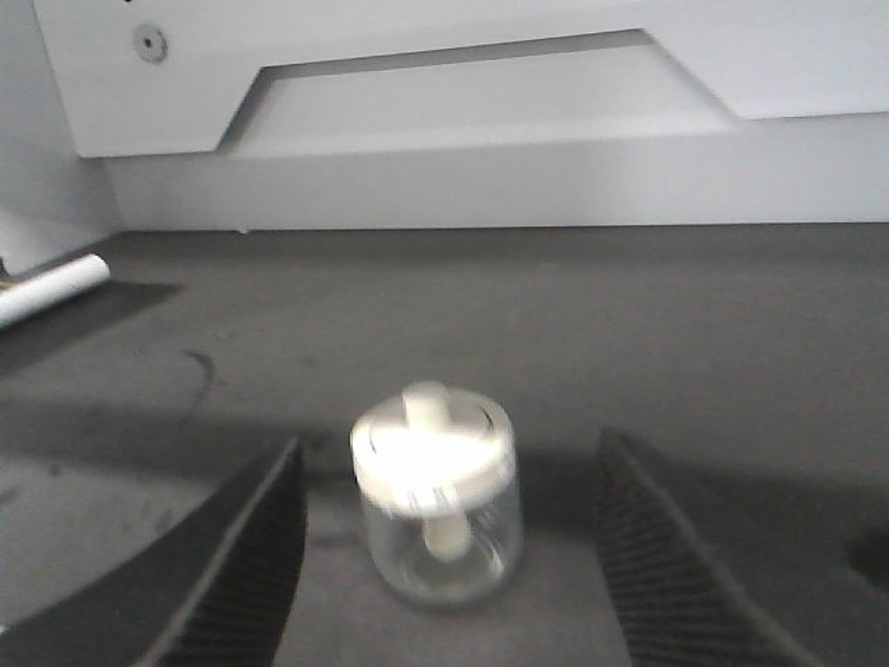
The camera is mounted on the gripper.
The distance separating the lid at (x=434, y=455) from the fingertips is 214 millimeters.
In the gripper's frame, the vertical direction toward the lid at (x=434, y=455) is down.
